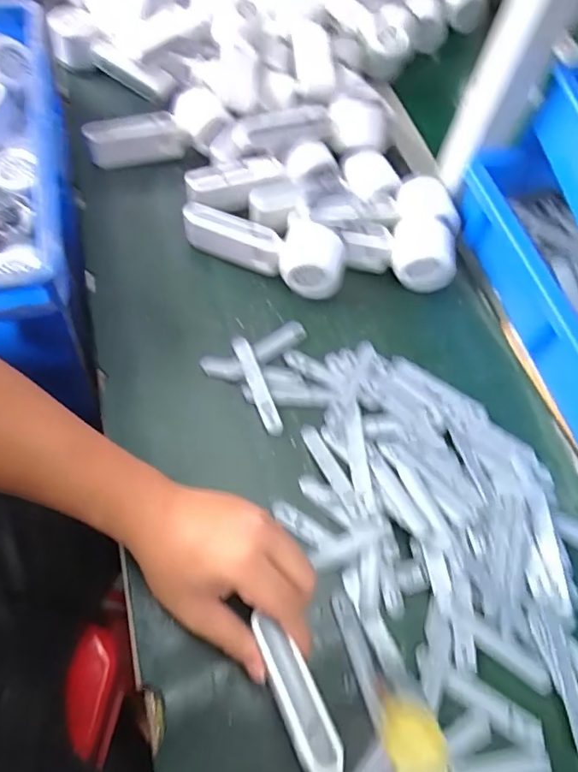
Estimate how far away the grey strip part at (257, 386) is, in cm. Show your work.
Endpoints: (237, 336), (276, 435)
Physical size ≈ 9.9 cm
Size in pixels = √((276 - 237)² + (435 - 336)²) = 106 px
Focal length ≈ 530 px
Distance = focal length × physical size / size in pixels = 530 × 9.9 / 106 = 49.5 cm
